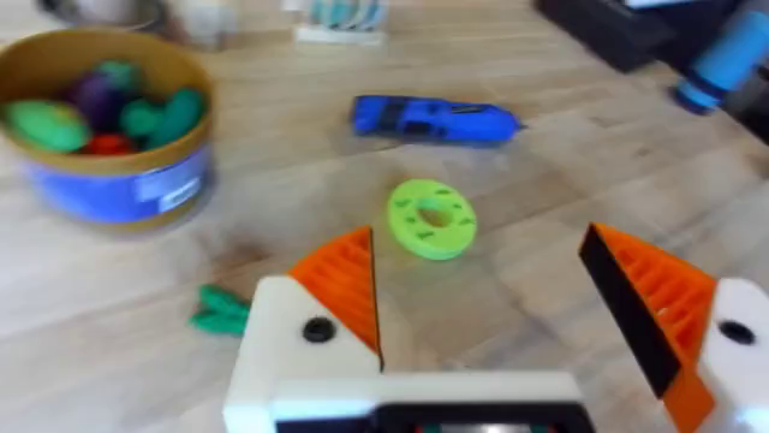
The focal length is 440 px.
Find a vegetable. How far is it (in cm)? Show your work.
Position in the image: (220, 309)
Opposite edges: (214, 332), (229, 290)
Span in the image = √((229 − 214)² + (332 − 290)²) = 45 px
Physical span ≈ 3.2 cm
Depth = focal length × physical span / span in the image = 440 × 3.2 / 45 = 31.3 cm
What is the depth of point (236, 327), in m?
0.320
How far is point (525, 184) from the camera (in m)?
0.532
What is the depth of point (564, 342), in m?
0.404
